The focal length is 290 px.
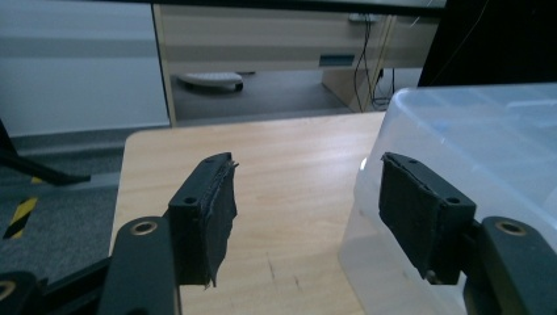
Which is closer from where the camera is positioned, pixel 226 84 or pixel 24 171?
pixel 24 171

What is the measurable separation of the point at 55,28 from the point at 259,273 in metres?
1.256

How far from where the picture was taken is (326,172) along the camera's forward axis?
410 millimetres

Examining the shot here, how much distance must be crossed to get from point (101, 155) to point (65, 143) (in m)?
0.188

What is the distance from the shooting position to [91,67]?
3.788 ft

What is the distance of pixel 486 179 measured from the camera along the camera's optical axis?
14.4 cm

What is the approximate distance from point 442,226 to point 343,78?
189.5cm

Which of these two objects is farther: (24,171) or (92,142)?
(92,142)

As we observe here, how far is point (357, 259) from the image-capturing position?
0.261 meters

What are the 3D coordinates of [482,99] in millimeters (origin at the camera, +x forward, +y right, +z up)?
(220, 160, 45)

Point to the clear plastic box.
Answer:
(474,150)

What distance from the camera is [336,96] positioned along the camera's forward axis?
6.513 ft

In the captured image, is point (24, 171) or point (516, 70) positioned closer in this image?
point (24, 171)

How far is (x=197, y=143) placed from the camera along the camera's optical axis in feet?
1.424

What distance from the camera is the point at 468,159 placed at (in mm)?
152

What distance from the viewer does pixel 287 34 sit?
4.503 feet

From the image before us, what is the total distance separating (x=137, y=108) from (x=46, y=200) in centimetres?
51.3

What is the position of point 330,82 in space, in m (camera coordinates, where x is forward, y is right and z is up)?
(2.036, 0.375, 0.533)
